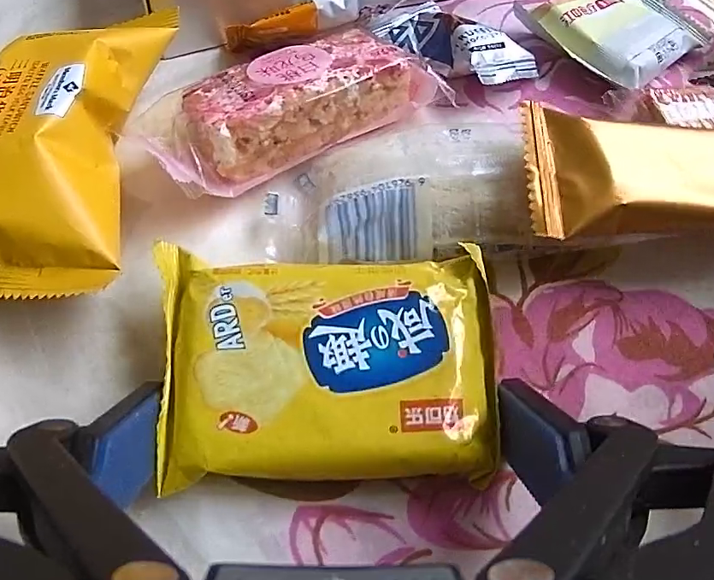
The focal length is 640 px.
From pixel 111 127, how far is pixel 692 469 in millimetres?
188

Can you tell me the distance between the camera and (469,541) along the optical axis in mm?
143

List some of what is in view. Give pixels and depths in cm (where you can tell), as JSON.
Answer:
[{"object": "yellow cracker packet", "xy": [325, 370], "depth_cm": 14.6}, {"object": "flowered tablecloth", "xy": [637, 348], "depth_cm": 17.3}, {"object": "pale green packet", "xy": [616, 32], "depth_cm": 22.8}, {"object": "pink crispy bar", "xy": [299, 114], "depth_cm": 18.7}, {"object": "small dark blue-and-white packet", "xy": [463, 45], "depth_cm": 21.5}, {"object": "clear-wrapped pale roll", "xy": [406, 203]}]

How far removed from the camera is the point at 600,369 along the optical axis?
169 millimetres

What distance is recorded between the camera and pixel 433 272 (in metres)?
0.16

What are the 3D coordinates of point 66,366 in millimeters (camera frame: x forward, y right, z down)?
(162, -80, 22)

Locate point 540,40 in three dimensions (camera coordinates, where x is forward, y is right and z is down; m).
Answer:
(0.242, 0.077, -0.102)

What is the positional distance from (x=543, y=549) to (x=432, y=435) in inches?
2.92

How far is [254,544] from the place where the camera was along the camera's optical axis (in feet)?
0.46

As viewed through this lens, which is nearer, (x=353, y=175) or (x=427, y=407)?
(x=427, y=407)

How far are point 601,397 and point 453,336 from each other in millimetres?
50

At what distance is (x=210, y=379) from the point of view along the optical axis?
0.14 metres

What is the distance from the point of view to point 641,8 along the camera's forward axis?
252 millimetres

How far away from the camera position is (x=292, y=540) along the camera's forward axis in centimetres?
14.2

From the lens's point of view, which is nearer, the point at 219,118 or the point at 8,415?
the point at 8,415

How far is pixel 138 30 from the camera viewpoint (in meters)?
0.20

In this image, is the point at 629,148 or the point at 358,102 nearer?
the point at 629,148

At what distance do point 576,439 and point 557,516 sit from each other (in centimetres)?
3.8
